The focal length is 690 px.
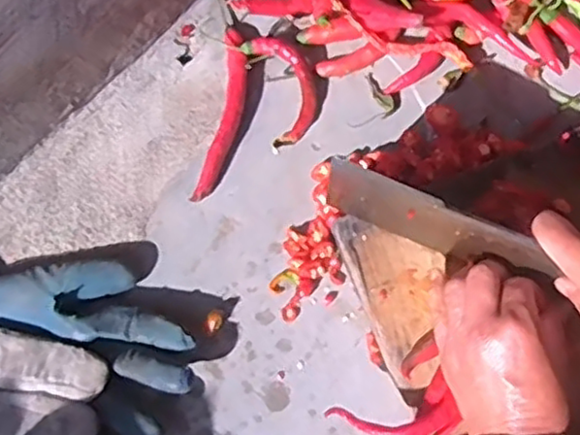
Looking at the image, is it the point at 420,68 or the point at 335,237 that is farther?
the point at 420,68

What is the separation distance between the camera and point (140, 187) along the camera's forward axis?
0.56 m

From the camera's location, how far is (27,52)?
0.51 meters

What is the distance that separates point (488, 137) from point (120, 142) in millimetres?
295

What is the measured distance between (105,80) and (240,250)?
18.3cm

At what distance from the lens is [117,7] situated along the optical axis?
0.55m

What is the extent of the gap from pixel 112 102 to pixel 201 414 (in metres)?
0.26

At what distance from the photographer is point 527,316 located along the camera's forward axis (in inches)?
15.55

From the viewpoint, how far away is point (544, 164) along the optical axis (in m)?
0.51

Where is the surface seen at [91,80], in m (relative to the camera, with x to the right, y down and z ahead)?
(-0.154, -0.110, 0.571)

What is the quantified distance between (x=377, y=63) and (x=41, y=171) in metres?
0.28

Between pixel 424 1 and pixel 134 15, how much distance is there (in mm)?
233

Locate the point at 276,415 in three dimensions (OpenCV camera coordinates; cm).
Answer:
(-0.7, 13.8, 49.1)

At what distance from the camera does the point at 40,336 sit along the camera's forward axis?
50.2 centimetres

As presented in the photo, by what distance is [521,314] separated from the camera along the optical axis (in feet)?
1.30

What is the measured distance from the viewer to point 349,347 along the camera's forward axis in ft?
1.65

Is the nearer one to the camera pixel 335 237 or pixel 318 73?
pixel 335 237

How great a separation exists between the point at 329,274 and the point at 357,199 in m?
0.06

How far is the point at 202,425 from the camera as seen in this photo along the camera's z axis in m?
0.49

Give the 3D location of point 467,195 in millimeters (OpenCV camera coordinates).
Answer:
(134, -16, 502)
